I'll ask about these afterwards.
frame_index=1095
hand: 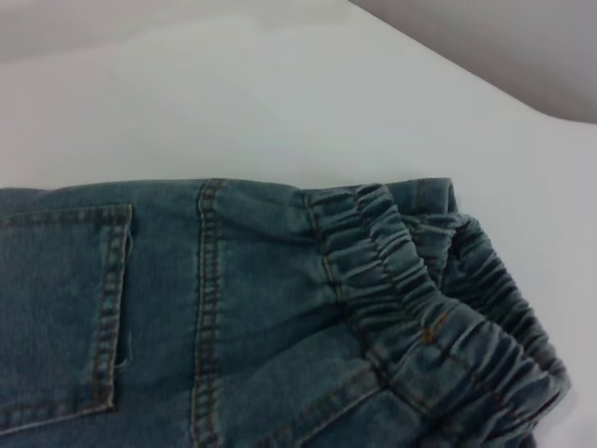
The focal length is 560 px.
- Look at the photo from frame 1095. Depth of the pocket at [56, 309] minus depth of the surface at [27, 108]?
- roughly -11.3 cm
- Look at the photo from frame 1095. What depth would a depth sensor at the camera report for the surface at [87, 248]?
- roughly 28.5 cm
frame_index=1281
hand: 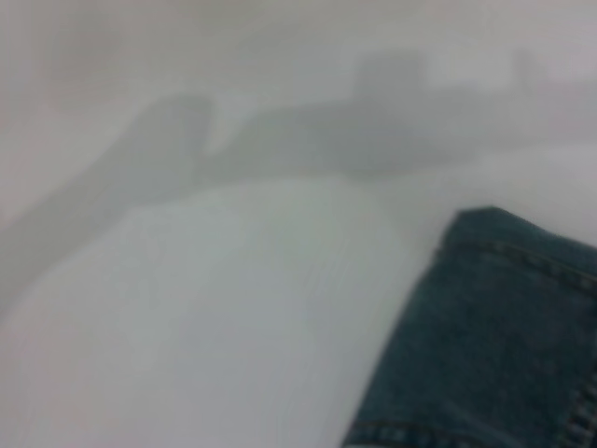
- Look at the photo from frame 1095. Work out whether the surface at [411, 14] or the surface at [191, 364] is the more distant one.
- the surface at [411, 14]
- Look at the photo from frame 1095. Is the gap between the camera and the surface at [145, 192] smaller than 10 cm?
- nope
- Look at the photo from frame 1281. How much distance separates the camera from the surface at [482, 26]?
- roughly 38.1 cm
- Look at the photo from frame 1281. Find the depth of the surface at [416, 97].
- roughly 36.2 cm
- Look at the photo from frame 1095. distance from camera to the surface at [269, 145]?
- roughly 35.4 cm
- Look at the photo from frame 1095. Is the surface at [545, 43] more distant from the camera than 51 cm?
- nope
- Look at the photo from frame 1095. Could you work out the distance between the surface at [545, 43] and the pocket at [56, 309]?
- roughly 31.5 cm
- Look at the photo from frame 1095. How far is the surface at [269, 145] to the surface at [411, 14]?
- roughly 15.4 cm
